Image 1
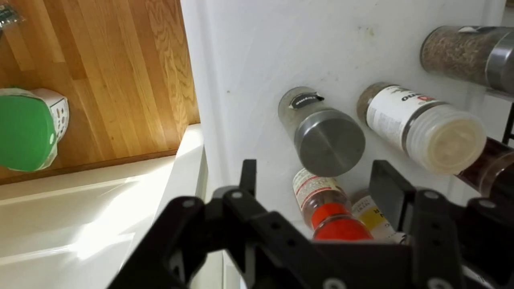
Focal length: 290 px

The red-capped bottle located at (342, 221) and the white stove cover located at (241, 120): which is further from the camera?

white stove cover

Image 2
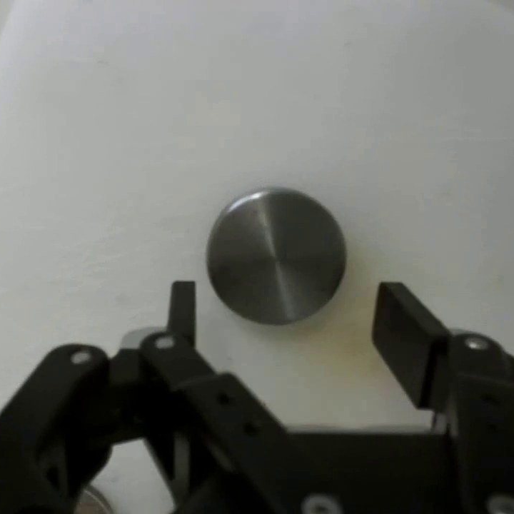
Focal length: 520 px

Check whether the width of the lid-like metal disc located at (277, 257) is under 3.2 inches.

yes

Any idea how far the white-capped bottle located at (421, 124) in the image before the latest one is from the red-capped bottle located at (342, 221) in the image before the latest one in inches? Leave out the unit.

3.5

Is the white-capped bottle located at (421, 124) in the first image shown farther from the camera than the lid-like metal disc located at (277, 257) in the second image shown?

yes

